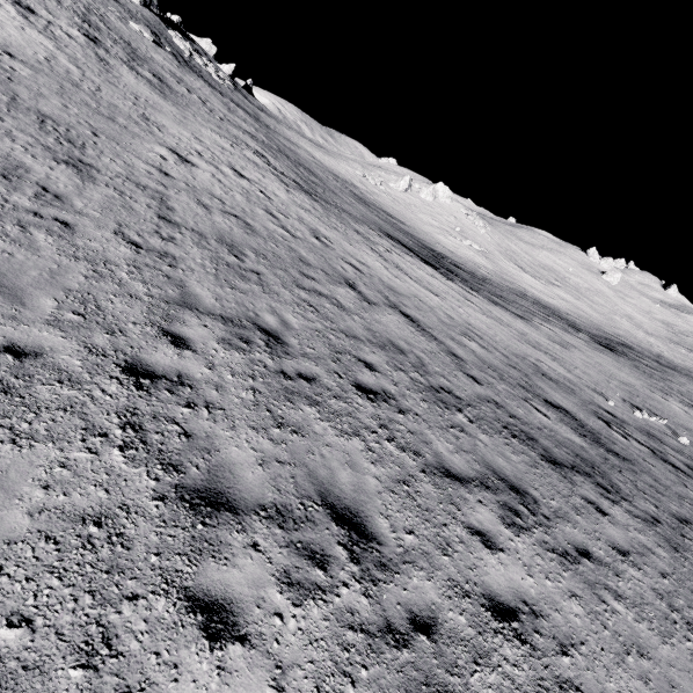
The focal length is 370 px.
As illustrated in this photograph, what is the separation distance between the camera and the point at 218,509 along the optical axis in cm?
422

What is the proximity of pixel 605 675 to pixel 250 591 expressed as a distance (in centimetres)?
471

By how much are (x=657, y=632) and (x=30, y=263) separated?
11.6 metres

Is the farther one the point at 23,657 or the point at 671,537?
the point at 671,537

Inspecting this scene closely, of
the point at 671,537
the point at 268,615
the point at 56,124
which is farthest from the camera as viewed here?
the point at 56,124

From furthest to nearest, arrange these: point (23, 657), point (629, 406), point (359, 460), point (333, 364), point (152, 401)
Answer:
1. point (629, 406)
2. point (333, 364)
3. point (359, 460)
4. point (152, 401)
5. point (23, 657)

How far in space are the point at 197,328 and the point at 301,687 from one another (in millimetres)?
5281

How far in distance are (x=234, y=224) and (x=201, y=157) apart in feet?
23.1

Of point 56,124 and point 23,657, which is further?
point 56,124

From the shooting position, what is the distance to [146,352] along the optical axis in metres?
5.65

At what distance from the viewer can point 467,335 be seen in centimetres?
1458

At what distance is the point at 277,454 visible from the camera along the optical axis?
5251 millimetres

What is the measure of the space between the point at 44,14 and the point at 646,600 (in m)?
34.9

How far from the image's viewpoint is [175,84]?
26.7 m

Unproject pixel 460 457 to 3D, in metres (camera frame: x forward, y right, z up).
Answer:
(7.31, 2.24, -2.16)

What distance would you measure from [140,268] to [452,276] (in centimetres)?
2164

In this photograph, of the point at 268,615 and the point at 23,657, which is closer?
the point at 23,657

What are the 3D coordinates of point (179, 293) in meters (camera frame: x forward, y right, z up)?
(7.33, -3.31, 1.05)

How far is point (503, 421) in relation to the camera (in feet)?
31.5

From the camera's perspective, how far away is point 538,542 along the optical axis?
20.6 feet

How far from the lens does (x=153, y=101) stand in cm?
2009

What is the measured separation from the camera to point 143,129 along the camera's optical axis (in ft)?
51.0

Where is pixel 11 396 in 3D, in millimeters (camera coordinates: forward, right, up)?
(4163, -3742, -556)
